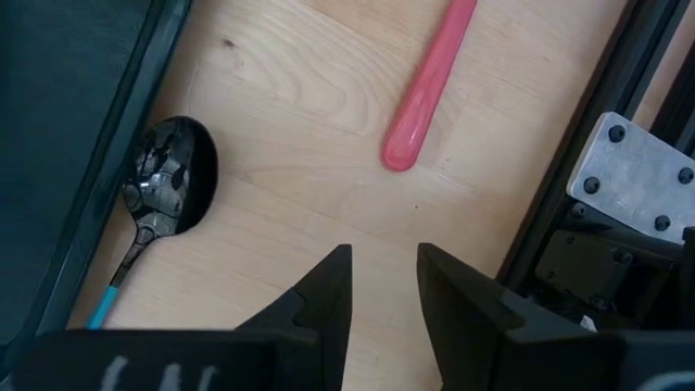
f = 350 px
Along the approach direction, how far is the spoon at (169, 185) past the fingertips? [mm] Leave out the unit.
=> 56
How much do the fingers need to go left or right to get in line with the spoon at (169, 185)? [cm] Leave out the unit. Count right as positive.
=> -9.3
